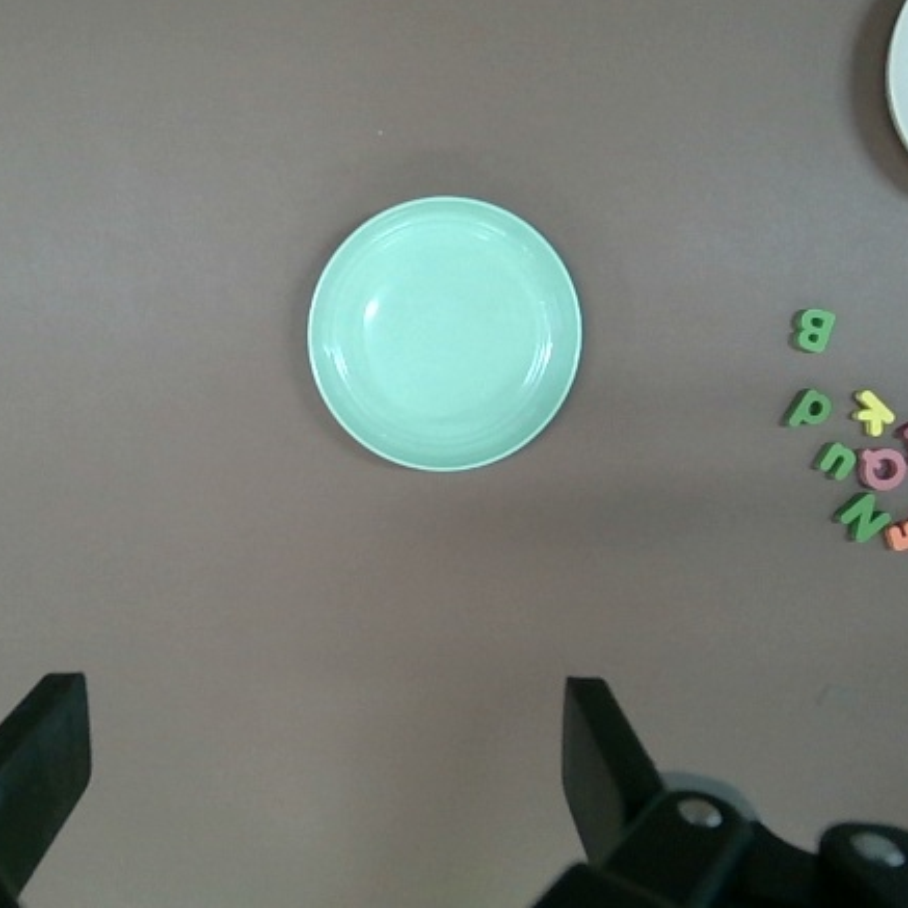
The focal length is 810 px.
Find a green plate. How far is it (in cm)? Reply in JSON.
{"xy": [445, 321], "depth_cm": 60.8}
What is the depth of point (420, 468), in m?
0.601
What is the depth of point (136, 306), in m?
0.609
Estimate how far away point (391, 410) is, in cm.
61.5
